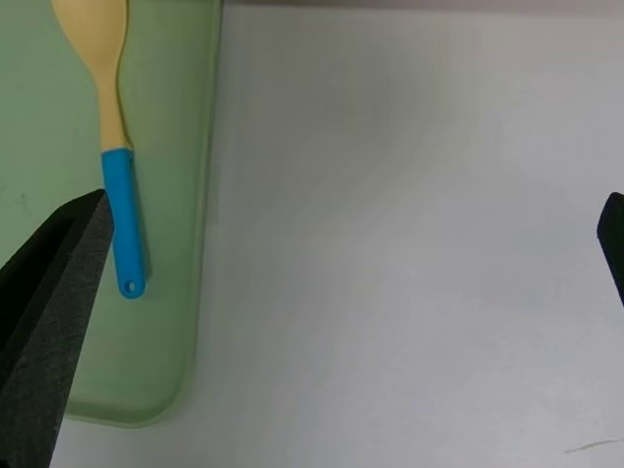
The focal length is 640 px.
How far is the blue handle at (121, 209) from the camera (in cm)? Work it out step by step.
Real span: about 7.7 cm
Opposite edges: (115, 149), (131, 297)
Span in pixels = sqrt((131 - 115)^2 + (297 - 149)^2) = 149 px
Distance from the camera = focal length * real span / span in pixels = 640 * 7.7 / 149 = 33.1 cm
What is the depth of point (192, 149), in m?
0.34
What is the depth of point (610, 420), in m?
0.30
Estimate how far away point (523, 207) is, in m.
0.31
